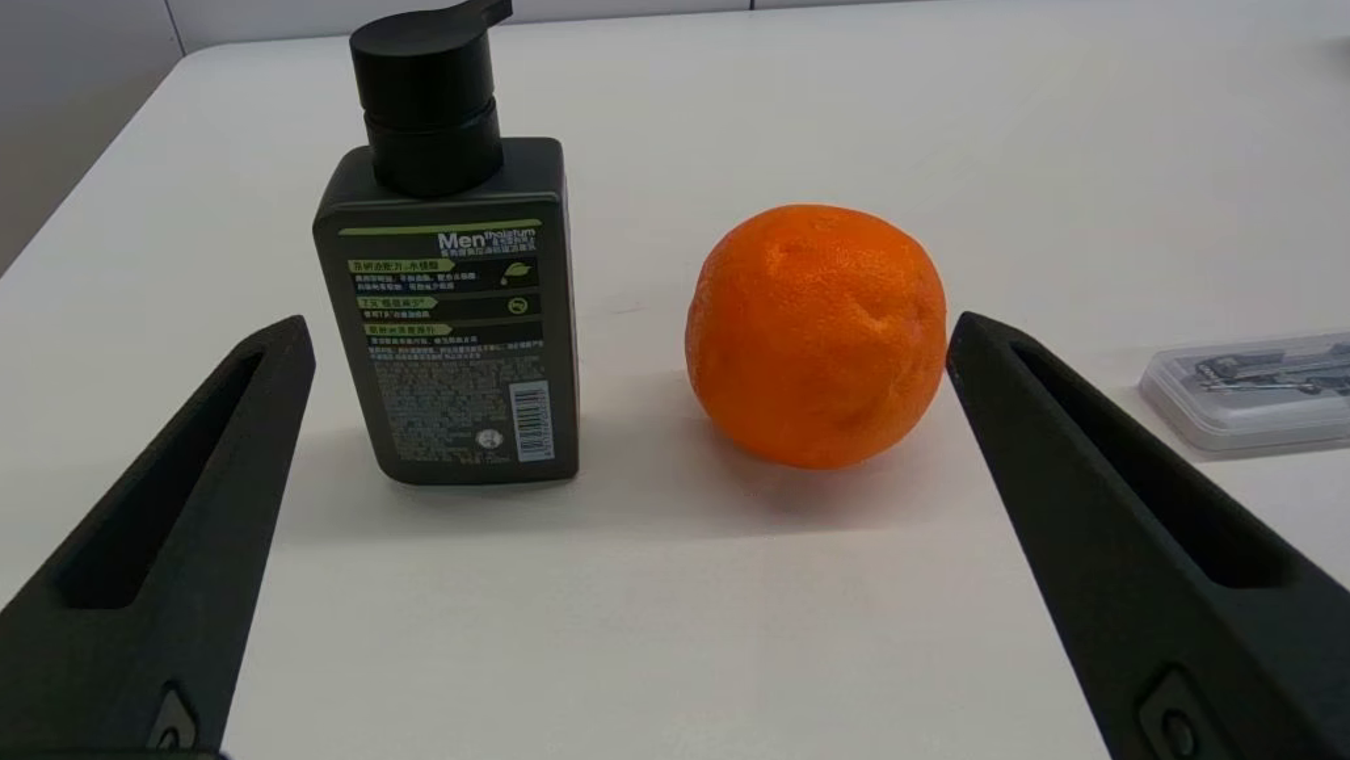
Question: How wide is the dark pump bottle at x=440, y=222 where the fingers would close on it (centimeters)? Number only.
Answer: 6.4

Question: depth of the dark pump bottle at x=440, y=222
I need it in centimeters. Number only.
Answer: 20.8

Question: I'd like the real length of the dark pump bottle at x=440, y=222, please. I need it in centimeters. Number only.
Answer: 13.8

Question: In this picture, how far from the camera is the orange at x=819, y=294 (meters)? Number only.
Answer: 0.227

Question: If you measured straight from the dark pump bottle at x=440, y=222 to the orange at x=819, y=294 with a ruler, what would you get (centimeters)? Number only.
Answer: 10.1

